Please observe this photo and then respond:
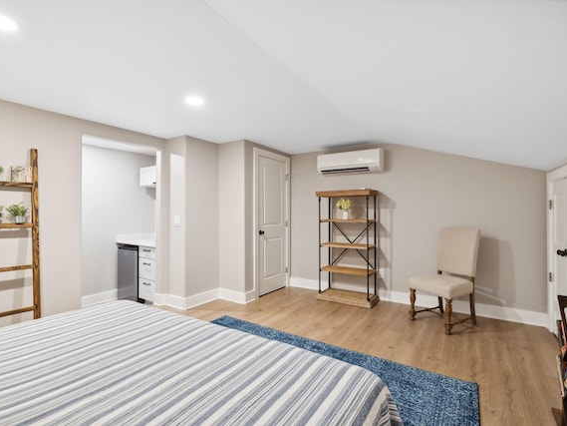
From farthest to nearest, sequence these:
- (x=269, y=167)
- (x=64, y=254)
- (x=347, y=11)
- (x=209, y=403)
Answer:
(x=269, y=167), (x=64, y=254), (x=347, y=11), (x=209, y=403)

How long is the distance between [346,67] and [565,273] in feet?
8.84

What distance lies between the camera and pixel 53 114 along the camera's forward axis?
272cm

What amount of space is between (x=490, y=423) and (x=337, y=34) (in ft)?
7.68

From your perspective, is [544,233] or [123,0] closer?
[123,0]

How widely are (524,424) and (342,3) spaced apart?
8.03ft

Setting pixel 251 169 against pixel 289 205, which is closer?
pixel 251 169

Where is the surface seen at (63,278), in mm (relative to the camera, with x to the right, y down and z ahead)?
(-2154, 642, 2778)

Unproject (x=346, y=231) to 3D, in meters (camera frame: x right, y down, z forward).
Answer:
(0.95, 0.29, 4.41)

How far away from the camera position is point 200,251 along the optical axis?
389 cm

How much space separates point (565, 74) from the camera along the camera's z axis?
131cm

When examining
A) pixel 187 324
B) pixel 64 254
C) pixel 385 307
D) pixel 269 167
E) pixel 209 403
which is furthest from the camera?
pixel 269 167

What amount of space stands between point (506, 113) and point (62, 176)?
372 cm

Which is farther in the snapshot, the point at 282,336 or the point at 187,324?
the point at 282,336

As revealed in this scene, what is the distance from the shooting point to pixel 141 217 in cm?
457

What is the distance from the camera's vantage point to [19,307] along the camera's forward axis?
2497mm

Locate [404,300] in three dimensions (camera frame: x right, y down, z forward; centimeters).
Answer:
(162, 118, 395)

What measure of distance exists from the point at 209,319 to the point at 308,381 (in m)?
2.46

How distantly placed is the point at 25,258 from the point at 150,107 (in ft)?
5.79

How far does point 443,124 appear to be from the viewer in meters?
2.52

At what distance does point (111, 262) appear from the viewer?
13.7 ft

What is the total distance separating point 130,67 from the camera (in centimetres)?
189

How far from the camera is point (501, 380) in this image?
2161 mm
